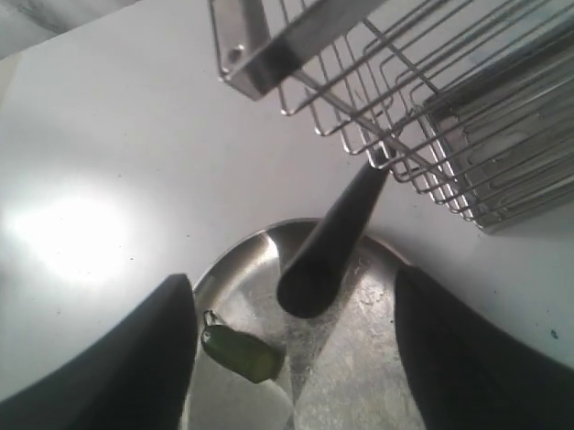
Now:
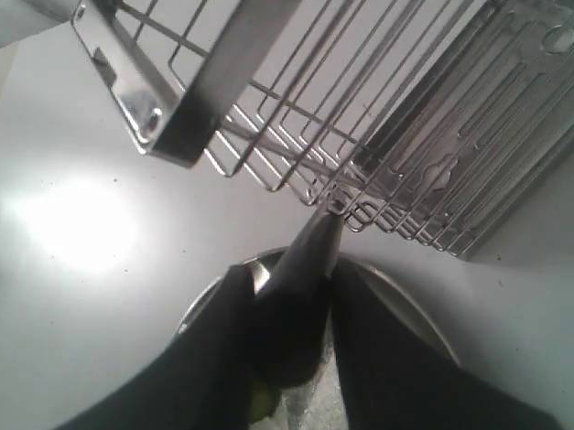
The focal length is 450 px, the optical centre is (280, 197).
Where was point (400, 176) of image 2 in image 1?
moved
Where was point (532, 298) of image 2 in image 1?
[505, 248]
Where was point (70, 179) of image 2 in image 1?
[73, 179]
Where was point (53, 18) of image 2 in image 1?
[52, 31]
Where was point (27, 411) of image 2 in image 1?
hidden
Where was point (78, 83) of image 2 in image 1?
[79, 90]
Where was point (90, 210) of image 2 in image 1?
[94, 207]
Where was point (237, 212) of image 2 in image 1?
[237, 197]
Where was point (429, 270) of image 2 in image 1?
[415, 232]
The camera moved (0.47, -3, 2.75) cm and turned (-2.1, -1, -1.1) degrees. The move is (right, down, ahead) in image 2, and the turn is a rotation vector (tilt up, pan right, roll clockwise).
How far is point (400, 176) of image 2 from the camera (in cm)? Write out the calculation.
Match in image 1: it moved, so can't triangulate
Estimated depth ≈ 29.7 cm
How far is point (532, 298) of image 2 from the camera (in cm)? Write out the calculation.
Match in image 1: (505, 248)
Lens distortion: small
Corrected for the turn = (505, 248) rotated by (2.1, 1, 1.1) degrees = (513, 236)
Disparity in y = 236 - 298 = -62 px
Pixels from centre = 236 - 197 = 39 px
Depth = (focal length × move down - pixels from centre × move ahead) / disparity = (450 × (-3) - 39 × 2.75) / (-62) = (-1350 - 107.25) / (-62) = -1457.25 / (-62) = 23.5 cm
